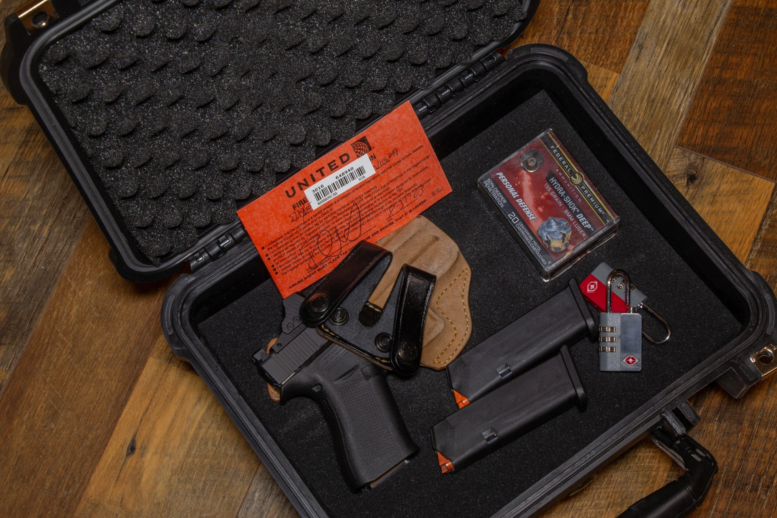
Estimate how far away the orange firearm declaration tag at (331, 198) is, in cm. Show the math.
Endpoints: (261, 257), (431, 146)
Real span ~ 15.1 cm
Span in pixels = sqrt((431 - 261)**2 + (257 - 146)**2) = 203 px
Focal length ~ 1360 px
Depth = focal length * real span / span in pixels = 1360 * 15.1 / 203 = 101.2 cm
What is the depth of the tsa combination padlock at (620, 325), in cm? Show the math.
Endpoints: (620, 269), (619, 371)
Real span ~ 7.5 cm
Span in pixels = sqrt((620 - 619)**2 + (371 - 269)**2) = 102 px
Depth = focal length * real span / span in pixels = 1360 * 7.5 / 102 = 100.0 cm
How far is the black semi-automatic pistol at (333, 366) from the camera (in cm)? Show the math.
Endpoints: (360, 241), (359, 491)
Real span ~ 18.0 cm
Span in pixels = sqrt((360 - 359)**2 + (491 - 241)**2) = 250 px
Depth = focal length * real span / span in pixels = 1360 * 18.0 / 250 = 97.9 cm
